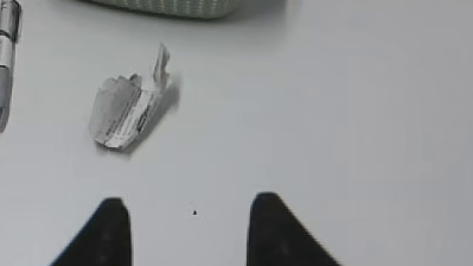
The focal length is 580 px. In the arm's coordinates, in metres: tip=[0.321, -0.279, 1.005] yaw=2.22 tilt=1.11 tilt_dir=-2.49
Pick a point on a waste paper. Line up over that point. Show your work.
Waste paper: pixel (126, 106)
Where the gripper would land: below the picture
Offset right in the picture ≈ -0.043 m
Offset up in the picture ≈ 0.207 m
Picture right, in the arm's axes = (cos(yaw), sin(yaw)) = (cos(2.22), sin(2.22)) = (-0.605, 0.797)
Picture up, in the arm's axes = (-sin(yaw), cos(yaw)) = (-0.797, -0.605)
Move = offset right × picture right + offset up × picture up = -0.043 × (-0.605, 0.797) + 0.207 × (-0.797, -0.605) = (-0.139, -0.160) m
New position = tip + move = (0.321, -0.279) + (-0.139, -0.160) = (0.182, -0.439) m
Length of the move = √((-0.139)² + (-0.160)²) = 0.212 m
Already lined up (within 0.02 m)? 0.212 ≥ 0.02, so no
